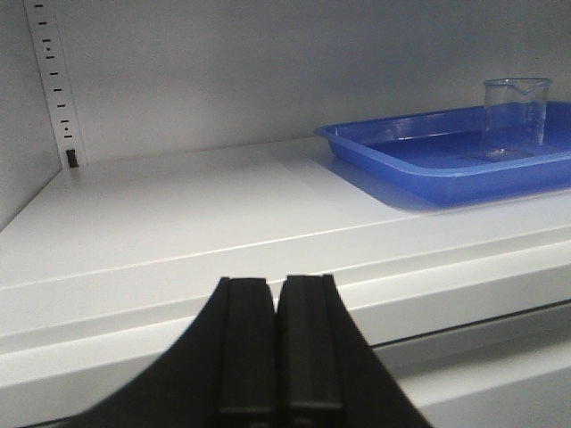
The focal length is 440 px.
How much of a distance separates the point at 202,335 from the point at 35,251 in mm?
272

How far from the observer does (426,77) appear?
67.0cm

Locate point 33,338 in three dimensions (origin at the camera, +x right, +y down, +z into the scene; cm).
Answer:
(-11.5, 6.9, 21.1)

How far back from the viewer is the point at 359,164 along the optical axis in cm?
42.9

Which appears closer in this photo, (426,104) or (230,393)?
(230,393)

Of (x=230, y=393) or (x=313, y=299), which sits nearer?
(x=230, y=393)

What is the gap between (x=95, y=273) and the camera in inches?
10.52

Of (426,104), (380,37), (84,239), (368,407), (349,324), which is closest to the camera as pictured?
(368,407)

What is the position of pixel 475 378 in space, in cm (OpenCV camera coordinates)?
(11.5, 10.6, 25.6)

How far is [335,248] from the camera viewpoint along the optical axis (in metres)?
0.28

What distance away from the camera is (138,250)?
0.969 feet

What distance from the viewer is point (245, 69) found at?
1.968ft

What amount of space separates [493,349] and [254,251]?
152mm

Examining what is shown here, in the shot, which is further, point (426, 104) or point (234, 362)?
point (426, 104)

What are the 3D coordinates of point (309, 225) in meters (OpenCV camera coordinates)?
(0.024, 0.022, 0.314)

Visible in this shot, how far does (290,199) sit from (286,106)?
286 mm

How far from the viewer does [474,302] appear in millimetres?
238

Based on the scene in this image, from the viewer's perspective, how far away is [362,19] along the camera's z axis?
62.0 centimetres

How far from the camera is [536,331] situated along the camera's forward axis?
258 millimetres

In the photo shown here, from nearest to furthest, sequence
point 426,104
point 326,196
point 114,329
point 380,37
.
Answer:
point 114,329 < point 326,196 < point 380,37 < point 426,104

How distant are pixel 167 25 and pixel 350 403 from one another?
56.9cm

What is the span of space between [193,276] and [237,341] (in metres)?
0.17

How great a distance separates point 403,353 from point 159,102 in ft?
1.51
